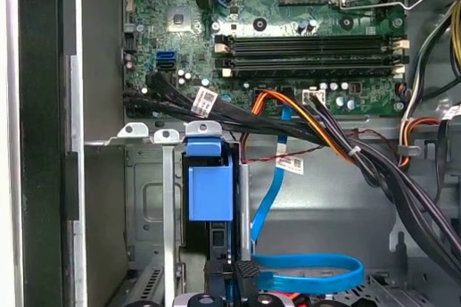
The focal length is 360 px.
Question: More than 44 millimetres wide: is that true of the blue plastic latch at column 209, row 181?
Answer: No.

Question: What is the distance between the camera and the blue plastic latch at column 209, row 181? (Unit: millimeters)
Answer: 171 millimetres.

